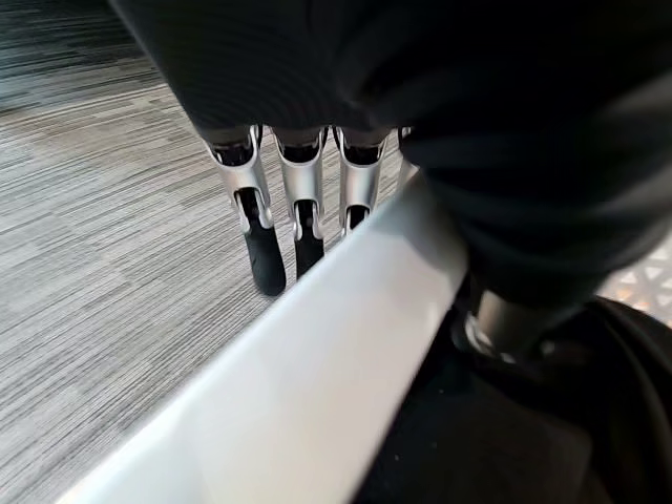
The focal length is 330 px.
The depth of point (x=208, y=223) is 63.4 centimetres.
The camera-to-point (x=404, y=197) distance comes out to 8.6 centimetres.
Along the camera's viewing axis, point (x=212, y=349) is 49.9 centimetres out.
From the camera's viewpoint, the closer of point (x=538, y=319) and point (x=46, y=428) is point (x=538, y=319).
